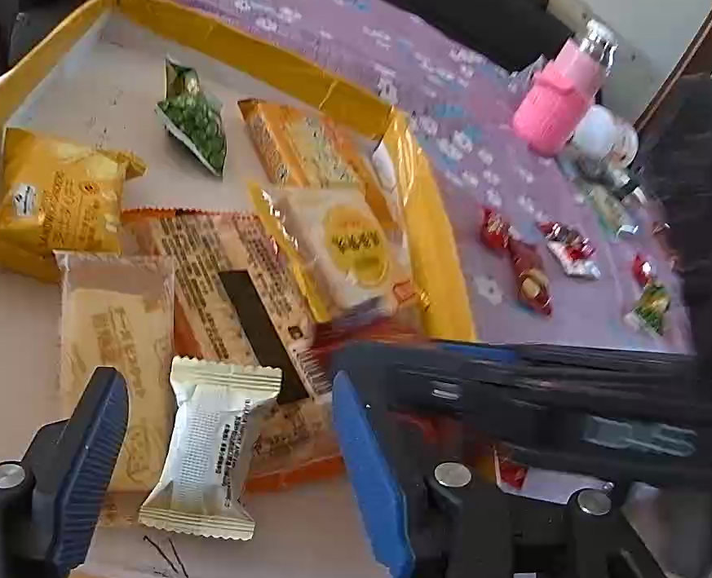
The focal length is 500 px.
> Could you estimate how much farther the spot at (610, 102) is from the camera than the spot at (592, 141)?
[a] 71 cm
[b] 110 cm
b
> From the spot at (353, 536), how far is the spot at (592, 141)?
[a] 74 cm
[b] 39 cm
a
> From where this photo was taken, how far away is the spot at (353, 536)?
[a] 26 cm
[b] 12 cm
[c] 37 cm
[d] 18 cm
d
